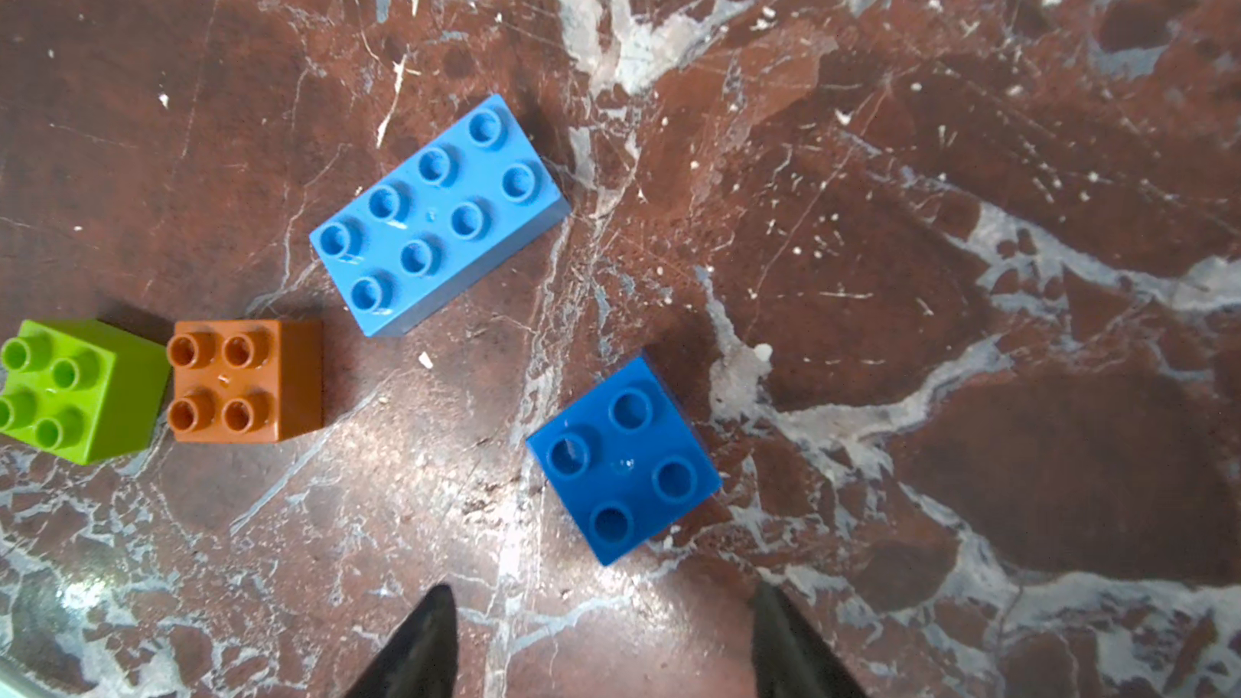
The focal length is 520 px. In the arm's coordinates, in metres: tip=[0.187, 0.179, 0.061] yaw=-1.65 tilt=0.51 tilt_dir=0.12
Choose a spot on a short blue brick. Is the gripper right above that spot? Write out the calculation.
Short blue brick: pixel (626, 464)
Where the gripper would land: (614, 564)
Offset right in the picture ≈ 0.002 m
Offset up in the picture ≈ 0.019 m
Picture right, in the arm's axes = (cos(yaw), sin(yaw)) = (cos(-1.65), sin(-1.65)) = (-0.079, -0.997)
Picture up, in the arm's axes = (-sin(yaw), cos(yaw)) = (0.997, -0.079)
Move = offset right × picture right + offset up × picture up = 0.002 × (-0.079, -0.997) + 0.019 × (0.997, -0.079) = (0.019, -0.003) m
Goal = tip + move = (0.187, 0.179) + (0.019, -0.003) = (0.206, 0.176) m
Distance to move = √(0.019² + (-0.003)²) = 0.019 m
Lined up (within 0.02 m)? 0.019 < 0.02, so yes
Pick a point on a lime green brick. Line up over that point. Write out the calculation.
Lime green brick: pixel (79, 399)
Where the gripper would land: (614, 564)
Offset right in the picture ≈ -0.156 m
Offset up in the picture ≈ 0.028 m
Picture right, in the arm's axes = (cos(yaw), sin(yaw)) = (cos(-1.65), sin(-1.65)) = (-0.079, -0.997)
Picture up, in the arm's axes = (-sin(yaw), cos(yaw)) = (0.997, -0.079)
Move = offset right × picture right + offset up × picture up = -0.156 × (-0.079, -0.997) + 0.028 × (0.997, -0.079) = (0.040, 0.153) m
Goal = tip + move = (0.187, 0.179) + (0.040, 0.153) = (0.227, 0.332) m
Distance to move = √(0.040² + 0.153²) = 0.158 m
Lined up already (within 0.02 m)? 0.158 ≥ 0.02, so no
